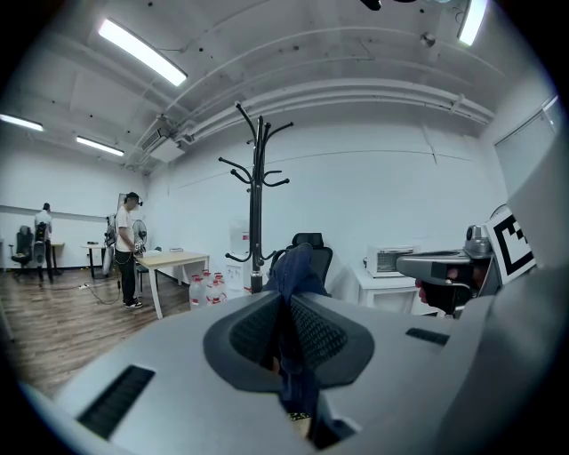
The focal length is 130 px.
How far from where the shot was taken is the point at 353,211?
150.5cm

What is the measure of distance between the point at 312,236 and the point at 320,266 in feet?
1.098

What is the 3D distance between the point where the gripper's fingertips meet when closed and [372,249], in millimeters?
1266

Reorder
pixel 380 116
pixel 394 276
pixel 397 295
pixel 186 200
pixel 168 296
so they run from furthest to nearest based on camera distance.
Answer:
pixel 186 200 > pixel 168 296 > pixel 380 116 > pixel 397 295 > pixel 394 276

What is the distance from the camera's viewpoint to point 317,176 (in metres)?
1.677

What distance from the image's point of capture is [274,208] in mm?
1846

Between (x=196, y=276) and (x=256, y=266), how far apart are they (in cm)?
175.8

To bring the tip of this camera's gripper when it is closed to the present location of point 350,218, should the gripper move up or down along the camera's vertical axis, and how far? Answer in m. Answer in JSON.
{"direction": "up", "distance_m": 0.138}

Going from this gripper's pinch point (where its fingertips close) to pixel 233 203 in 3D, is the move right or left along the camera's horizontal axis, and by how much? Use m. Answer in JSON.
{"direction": "left", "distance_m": 0.825}

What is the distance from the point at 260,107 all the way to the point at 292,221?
1676 millimetres

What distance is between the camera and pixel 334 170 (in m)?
1.608

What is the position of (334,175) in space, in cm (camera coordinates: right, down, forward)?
(64.6, -63.7, 160.5)

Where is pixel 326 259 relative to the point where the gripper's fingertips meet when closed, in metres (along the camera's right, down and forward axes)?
(0.434, 0.307, 1.231)

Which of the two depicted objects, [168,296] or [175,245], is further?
[175,245]

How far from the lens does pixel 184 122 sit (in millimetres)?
1913

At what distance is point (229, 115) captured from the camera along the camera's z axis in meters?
1.622

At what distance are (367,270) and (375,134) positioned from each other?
5.869 feet

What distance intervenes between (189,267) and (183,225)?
36.08 inches

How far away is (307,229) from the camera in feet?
5.503

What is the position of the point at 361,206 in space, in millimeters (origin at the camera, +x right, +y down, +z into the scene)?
(925, -224, 1478)

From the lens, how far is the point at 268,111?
155.3 cm

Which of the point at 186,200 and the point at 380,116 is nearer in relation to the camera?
the point at 380,116

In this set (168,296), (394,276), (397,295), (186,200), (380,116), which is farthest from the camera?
(186,200)

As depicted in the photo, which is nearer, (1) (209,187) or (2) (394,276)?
(2) (394,276)

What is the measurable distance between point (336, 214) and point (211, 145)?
9.324 feet

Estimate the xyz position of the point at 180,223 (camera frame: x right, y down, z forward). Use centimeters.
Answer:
(-227.4, -3.9, 255.6)

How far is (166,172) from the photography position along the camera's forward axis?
303.0 centimetres
